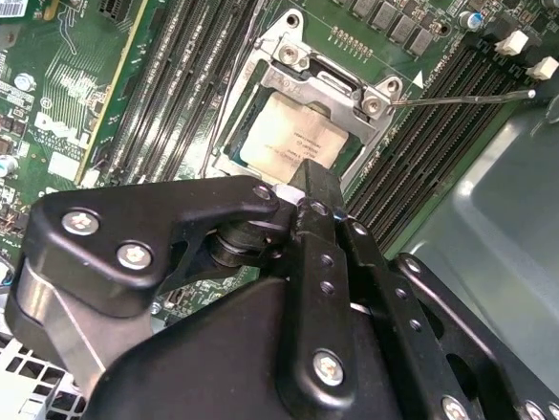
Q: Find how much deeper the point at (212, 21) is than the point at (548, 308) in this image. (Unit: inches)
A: I'd say 1.1 inches.
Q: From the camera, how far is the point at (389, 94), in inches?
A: 7.1 inches from the camera.
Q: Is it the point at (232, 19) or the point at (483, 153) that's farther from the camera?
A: The point at (483, 153), it's more distant.
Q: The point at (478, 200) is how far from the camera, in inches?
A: Its depth is about 7.6 inches.
